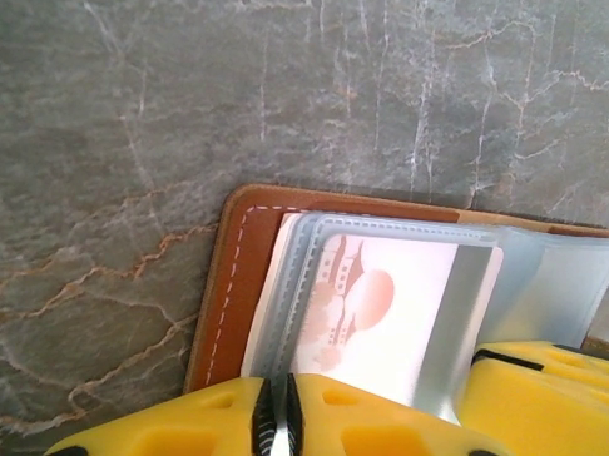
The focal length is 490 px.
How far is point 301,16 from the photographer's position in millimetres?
75

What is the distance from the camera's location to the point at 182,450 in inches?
2.79

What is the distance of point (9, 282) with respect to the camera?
0.063 m

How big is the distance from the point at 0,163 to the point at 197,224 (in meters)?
0.029

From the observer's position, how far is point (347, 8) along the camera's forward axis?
3.12 inches

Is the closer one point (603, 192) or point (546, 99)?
point (546, 99)

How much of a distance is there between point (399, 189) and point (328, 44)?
36mm

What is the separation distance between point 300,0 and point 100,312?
5.6 cm

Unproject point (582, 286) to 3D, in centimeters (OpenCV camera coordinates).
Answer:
(8.6, 1.8, 15.9)

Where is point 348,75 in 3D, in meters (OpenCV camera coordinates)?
(0.008, -0.026, 0.084)

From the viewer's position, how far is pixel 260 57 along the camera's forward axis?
0.073 meters

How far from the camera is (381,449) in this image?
73mm

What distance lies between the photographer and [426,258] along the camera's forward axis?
10.6 cm

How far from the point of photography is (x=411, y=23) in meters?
0.089

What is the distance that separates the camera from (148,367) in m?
0.082

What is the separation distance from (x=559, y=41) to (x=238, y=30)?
0.283 feet

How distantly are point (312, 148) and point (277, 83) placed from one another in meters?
0.014

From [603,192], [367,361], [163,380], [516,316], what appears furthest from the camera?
[603,192]

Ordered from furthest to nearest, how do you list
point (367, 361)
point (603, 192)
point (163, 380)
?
point (603, 192) > point (367, 361) > point (163, 380)

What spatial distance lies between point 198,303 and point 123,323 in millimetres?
13

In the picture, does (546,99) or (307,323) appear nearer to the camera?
(307,323)

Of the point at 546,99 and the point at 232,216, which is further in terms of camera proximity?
the point at 546,99

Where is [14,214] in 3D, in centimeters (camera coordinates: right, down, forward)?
(-3.7, -0.2, 6.0)
